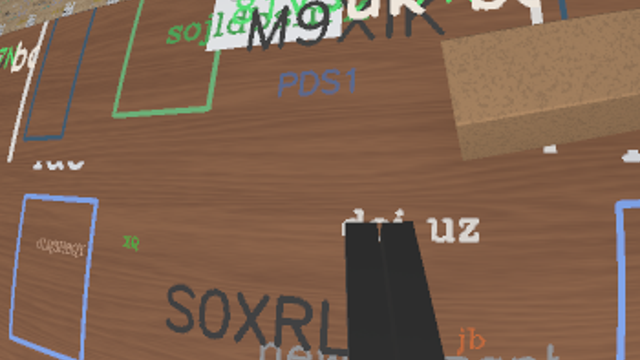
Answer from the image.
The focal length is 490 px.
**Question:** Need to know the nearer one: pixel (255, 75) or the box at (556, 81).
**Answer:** box at (556, 81)

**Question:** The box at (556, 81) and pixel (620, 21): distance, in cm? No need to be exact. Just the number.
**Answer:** 4

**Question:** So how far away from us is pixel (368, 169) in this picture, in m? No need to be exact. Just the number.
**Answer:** 0.21

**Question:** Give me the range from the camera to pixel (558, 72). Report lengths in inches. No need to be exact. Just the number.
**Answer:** 6

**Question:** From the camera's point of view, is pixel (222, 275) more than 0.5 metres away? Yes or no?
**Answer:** No

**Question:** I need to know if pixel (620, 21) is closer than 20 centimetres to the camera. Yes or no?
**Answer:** Yes

